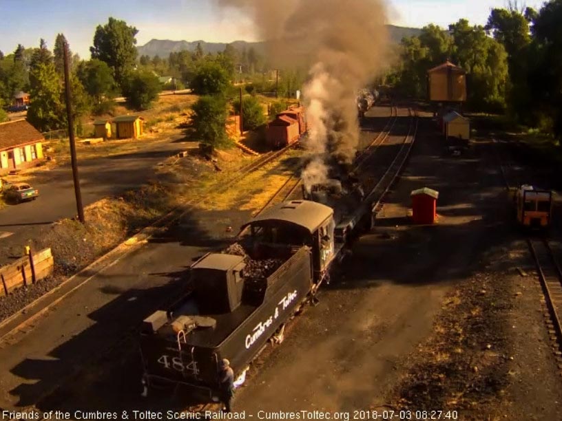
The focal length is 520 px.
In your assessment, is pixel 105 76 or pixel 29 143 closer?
pixel 29 143

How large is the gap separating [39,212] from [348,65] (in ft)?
53.0

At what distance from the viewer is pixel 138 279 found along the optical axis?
17747 mm

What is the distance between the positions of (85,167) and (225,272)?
2844cm

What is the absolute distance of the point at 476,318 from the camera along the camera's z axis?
14.1 meters

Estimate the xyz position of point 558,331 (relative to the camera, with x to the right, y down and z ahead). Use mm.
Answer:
(6961, 3045, 13067)

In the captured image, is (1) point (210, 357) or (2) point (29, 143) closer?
(1) point (210, 357)

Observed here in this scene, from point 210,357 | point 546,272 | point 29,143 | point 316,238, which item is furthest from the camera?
point 29,143

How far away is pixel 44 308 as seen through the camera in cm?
1564

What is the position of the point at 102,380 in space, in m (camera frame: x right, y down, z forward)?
(-4.08, 3.89, 11.90)

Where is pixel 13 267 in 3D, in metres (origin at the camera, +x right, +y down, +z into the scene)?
(-8.72, 1.85, 16.99)

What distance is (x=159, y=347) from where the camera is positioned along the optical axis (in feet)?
34.0

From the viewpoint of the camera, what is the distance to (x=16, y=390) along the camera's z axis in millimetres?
11715

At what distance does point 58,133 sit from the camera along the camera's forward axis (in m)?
51.9

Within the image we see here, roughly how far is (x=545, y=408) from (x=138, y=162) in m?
32.8

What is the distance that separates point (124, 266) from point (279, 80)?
62.0m

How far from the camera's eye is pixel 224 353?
993 centimetres

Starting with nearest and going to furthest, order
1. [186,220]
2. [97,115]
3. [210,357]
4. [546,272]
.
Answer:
[210,357], [546,272], [186,220], [97,115]

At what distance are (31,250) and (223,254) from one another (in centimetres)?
1001

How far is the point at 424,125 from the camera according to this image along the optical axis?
5689 cm

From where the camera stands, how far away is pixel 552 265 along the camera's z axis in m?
17.6

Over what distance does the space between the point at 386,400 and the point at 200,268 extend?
486 centimetres
